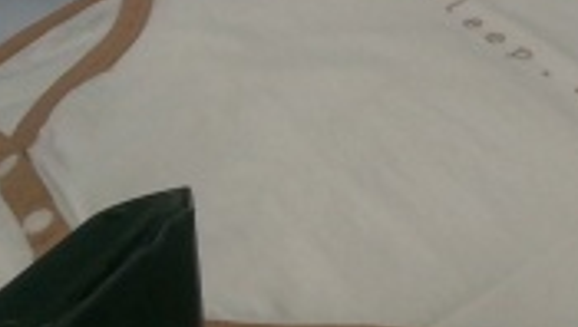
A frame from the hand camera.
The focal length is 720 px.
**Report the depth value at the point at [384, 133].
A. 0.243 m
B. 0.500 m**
A. 0.243 m

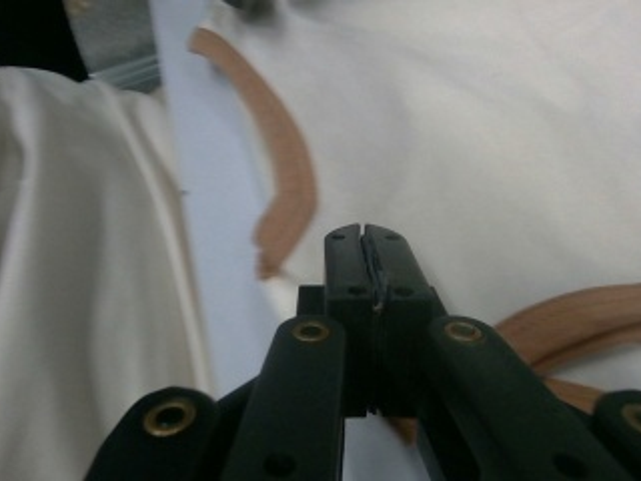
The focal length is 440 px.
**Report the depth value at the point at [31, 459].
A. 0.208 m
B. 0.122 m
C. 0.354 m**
B. 0.122 m

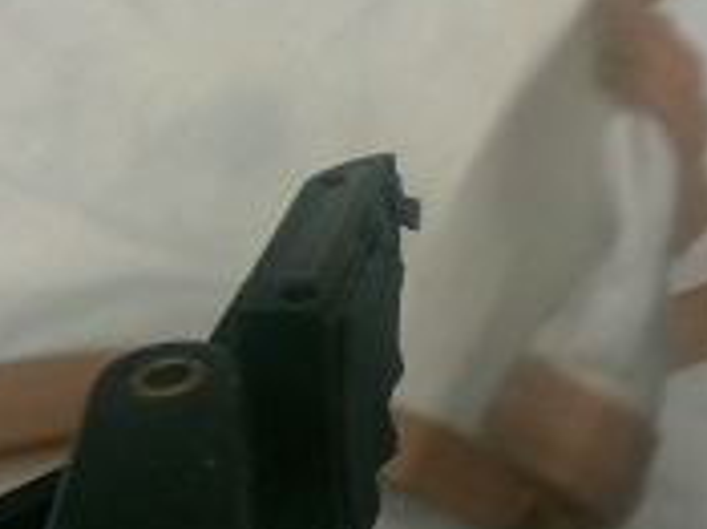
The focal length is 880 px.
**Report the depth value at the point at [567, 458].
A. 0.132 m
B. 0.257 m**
A. 0.132 m

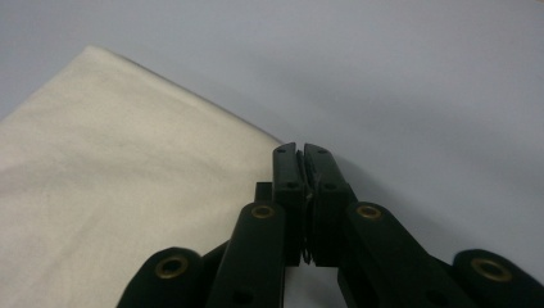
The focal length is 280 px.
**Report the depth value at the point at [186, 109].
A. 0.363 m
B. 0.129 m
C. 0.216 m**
B. 0.129 m

